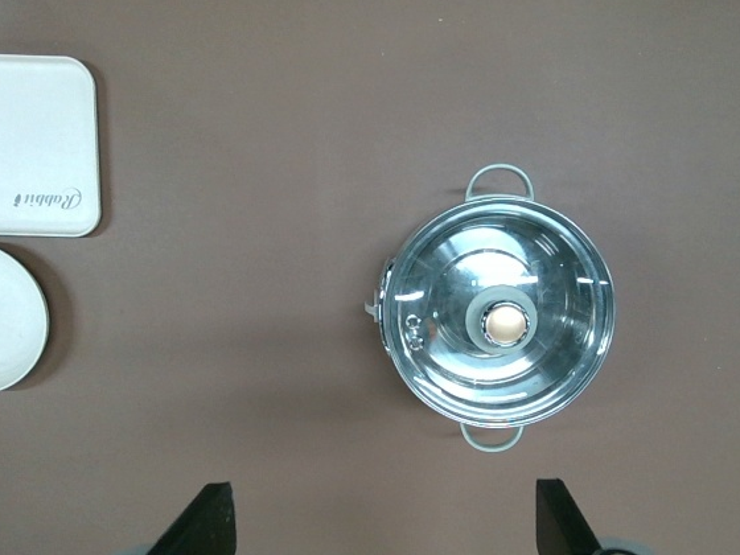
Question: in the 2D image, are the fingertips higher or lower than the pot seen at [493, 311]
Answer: Lower

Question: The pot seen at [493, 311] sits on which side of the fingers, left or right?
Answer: Right

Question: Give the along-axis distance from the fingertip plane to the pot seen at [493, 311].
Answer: 33.1 centimeters

